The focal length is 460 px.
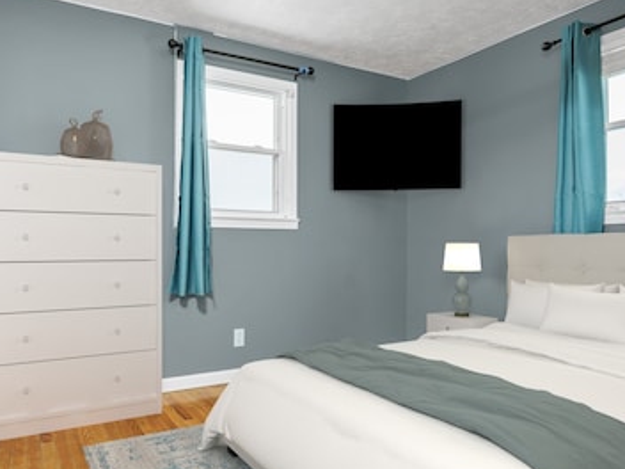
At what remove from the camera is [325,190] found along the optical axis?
13.2ft

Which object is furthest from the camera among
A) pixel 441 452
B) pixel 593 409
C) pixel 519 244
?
pixel 519 244

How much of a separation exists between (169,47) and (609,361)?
10.2 feet

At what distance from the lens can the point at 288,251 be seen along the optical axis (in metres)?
3.81

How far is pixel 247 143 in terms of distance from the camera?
12.1ft

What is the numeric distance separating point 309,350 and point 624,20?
2838 millimetres

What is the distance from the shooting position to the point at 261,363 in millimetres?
2102

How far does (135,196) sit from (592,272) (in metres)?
2.75

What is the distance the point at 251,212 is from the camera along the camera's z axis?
12.0 ft

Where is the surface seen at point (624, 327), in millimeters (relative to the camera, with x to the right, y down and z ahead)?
(1477, 456, 2440)

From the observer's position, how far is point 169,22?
10.5 feet

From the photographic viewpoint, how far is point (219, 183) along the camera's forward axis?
11.6 feet

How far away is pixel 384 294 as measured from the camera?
4.32 metres

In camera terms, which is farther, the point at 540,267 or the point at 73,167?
the point at 540,267

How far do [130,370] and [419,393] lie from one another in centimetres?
178

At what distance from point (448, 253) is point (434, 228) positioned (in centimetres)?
67

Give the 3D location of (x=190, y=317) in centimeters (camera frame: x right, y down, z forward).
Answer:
(-91, 61, 330)

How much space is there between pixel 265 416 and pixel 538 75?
3.10 m

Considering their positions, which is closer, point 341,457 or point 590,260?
point 341,457

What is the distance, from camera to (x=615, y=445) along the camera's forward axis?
4.44 ft

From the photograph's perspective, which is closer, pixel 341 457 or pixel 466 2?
pixel 341 457

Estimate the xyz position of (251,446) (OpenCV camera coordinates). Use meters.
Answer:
(-0.26, 0.86, 1.83)

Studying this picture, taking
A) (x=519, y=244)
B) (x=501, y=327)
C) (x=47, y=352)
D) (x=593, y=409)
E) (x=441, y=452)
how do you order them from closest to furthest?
(x=441, y=452) < (x=593, y=409) < (x=47, y=352) < (x=501, y=327) < (x=519, y=244)
